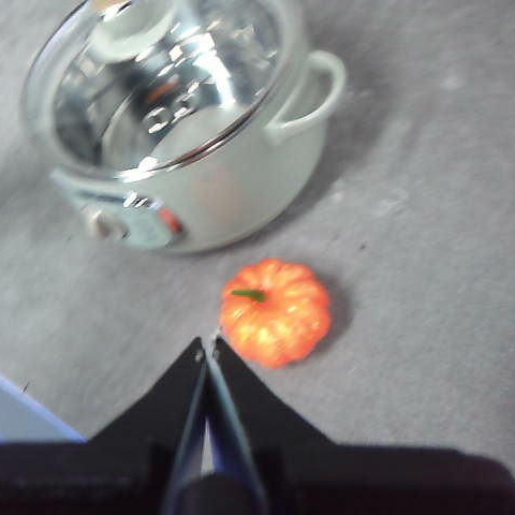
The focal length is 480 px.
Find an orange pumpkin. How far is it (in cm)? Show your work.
Location: (275, 310)
Edges: (224, 332), (326, 292)
Size in the image = √((326 − 224)² + (332 − 292)²) = 110 px
True size ≈ 8.2 cm
Depth = focal length × true size ÷ size in the image = 480 × 8.2 ÷ 110 = 35.8 cm
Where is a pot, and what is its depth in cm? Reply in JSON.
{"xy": [176, 113], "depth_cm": 52.4}
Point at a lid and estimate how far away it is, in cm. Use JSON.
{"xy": [138, 85], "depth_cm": 50.7}
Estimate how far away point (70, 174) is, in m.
0.37
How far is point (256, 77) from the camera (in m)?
0.47
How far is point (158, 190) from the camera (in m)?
0.35
